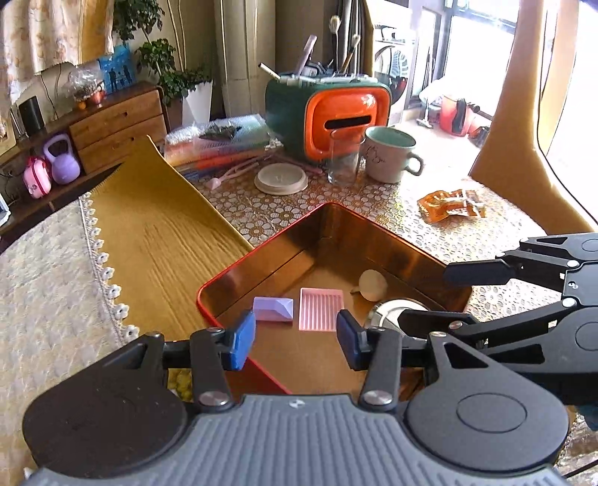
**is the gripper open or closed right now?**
The gripper is open, with a gap between its fingertips.

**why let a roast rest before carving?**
Resting lets the juices settle back into the meat so fewer run out when you cut it.

**How far does the camera sit from the orange wrapper seen at [452, 204], in cm? Reply in plain English.**
It's about 37.4 cm away.

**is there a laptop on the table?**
No, no laptop there.

**Please tell me the depth of the object seen at [372, 285] as seen from the camera. I need it in cm. Reply in plain English.**
Somewhere near 26.7 cm.

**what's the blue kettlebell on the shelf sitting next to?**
It's purple, not blue, and sits beside a pink item.

**What would you say the width of the object seen at [372, 285] is, in cm? Reply in plain English.**
Just about 3.1 cm.

